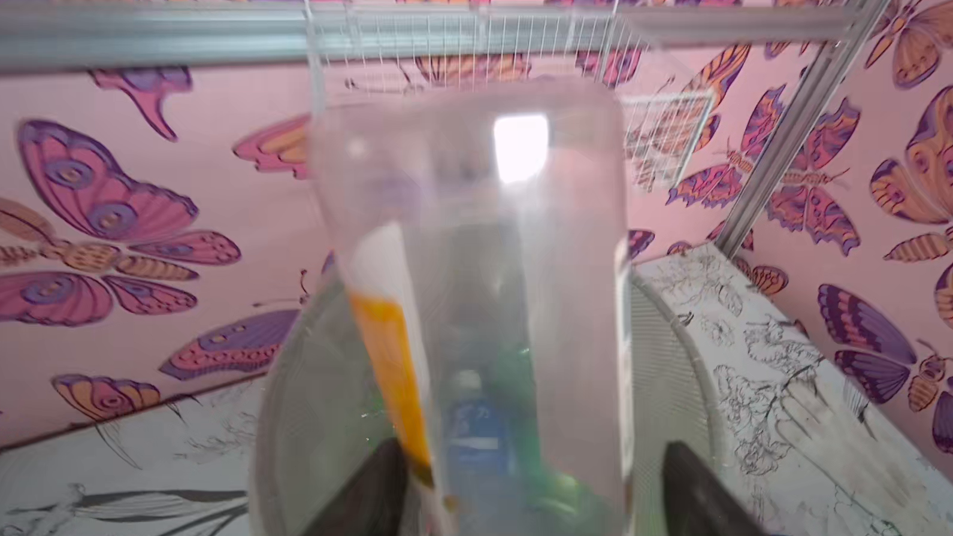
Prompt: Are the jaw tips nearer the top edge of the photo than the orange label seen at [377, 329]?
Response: no

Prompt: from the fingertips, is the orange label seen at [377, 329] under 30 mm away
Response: no

